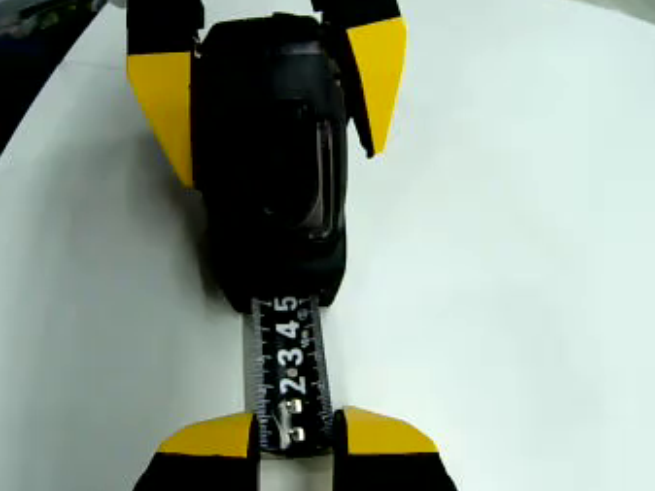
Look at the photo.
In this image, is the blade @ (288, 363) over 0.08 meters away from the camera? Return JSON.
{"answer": true}
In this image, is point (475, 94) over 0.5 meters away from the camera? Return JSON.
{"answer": false}
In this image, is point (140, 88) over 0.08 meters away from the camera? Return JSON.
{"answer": true}
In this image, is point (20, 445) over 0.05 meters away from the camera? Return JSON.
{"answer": true}
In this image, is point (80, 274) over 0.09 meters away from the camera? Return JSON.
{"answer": true}
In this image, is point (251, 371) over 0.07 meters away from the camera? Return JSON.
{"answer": true}
